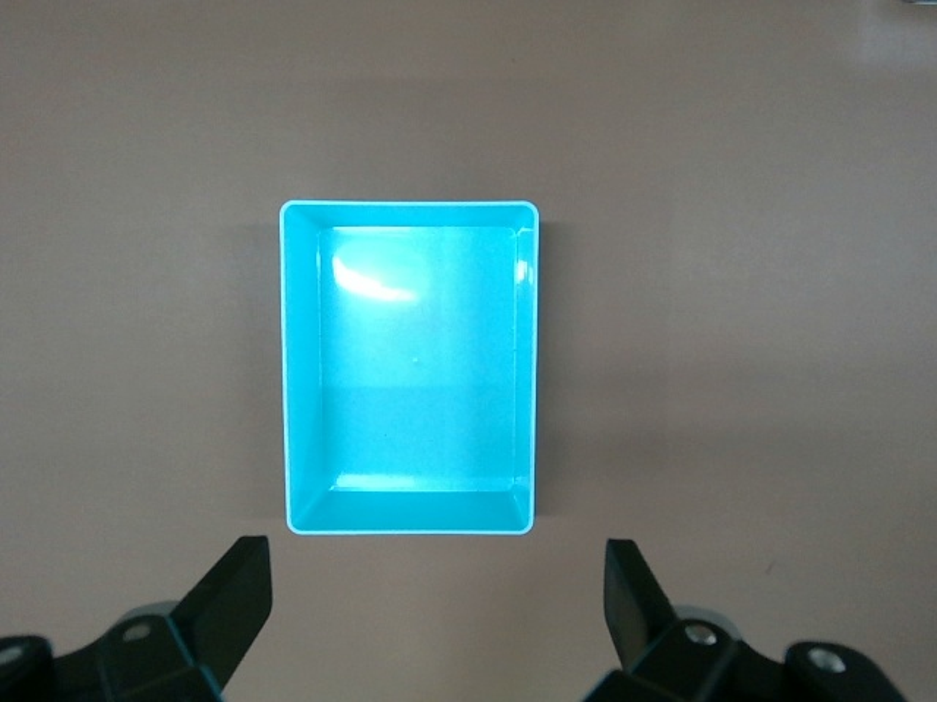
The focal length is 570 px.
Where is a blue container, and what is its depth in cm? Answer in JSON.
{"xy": [412, 296], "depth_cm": 63.4}
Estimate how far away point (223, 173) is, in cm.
61.8
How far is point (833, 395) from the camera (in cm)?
65.4
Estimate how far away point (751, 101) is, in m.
0.623
